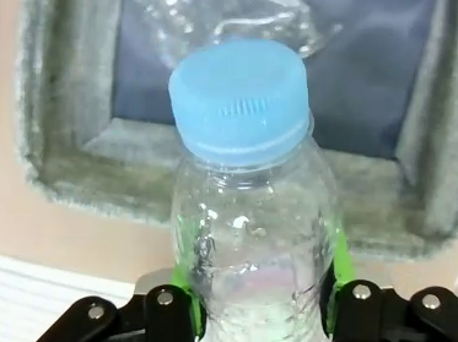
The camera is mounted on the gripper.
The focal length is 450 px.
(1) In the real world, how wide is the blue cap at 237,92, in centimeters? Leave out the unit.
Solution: 3
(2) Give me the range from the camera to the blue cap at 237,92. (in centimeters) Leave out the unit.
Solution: 9
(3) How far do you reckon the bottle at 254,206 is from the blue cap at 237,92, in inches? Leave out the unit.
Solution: 1
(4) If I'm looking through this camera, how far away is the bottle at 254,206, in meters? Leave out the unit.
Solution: 0.10
